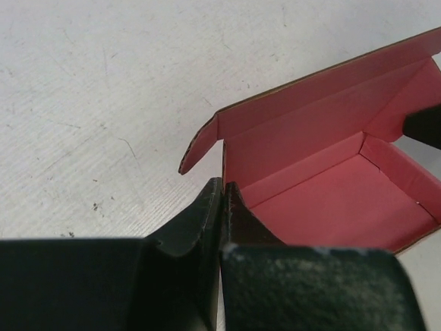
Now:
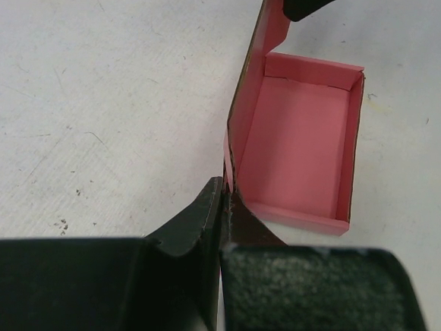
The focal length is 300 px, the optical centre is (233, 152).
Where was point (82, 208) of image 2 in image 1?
[95, 226]
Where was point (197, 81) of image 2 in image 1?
hidden
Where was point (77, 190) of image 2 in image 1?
[95, 204]
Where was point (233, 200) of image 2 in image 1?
on the gripper
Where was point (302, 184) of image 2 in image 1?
hidden
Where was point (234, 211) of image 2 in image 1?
on the gripper
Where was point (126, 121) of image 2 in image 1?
[167, 140]
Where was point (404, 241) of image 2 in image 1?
out of view
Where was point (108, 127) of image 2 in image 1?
[145, 141]
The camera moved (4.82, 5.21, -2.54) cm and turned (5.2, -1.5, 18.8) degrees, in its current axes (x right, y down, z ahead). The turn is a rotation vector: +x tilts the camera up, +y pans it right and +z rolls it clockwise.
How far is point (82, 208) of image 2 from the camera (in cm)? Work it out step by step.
Match in image 1: (95, 226)
Lens distortion: small
Without the rotation = (95, 226) rotated by (-5.2, 1.5, -18.8) degrees = (136, 295)
Parallax in y = 295 − 208 = 87 px
Pixels from centre = 295 − 152 = 143 px
Depth = (focal length × move down − pixels from centre × move ahead) / parallax = (300 × 5.21 − 143 × (-2.54)) / 87 = (1563 − (-363.22)) / 87 = 1926.22 / 87 = 22.1 cm
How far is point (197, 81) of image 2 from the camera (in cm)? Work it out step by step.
Match in image 1: hidden, so can't triangulate
Depth by eye ≈ 26.1 cm
